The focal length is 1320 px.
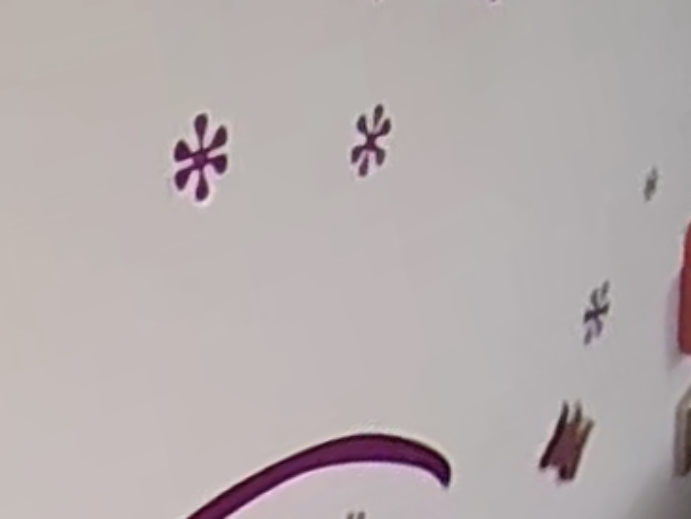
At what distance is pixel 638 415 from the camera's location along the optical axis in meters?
0.885

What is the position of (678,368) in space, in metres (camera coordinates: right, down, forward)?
(0.235, 0.076, 0.911)

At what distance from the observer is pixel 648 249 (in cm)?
81.0

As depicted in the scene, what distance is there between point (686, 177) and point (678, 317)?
11.1 cm

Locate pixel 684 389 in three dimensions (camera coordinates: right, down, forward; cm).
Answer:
(24.4, 9.3, 93.1)

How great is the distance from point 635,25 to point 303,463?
0.351m

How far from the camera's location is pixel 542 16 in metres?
0.600

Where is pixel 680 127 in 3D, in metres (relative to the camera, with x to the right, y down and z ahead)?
(0.204, -0.080, 0.795)

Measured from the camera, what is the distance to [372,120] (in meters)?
0.494

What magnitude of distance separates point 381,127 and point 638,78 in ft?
1.001

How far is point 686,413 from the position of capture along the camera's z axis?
948 mm

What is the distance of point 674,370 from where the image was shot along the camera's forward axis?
905 millimetres

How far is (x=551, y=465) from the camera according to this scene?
0.751m

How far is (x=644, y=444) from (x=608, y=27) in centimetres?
33.7

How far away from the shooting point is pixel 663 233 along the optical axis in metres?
0.818

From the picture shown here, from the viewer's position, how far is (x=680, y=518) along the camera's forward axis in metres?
1.016
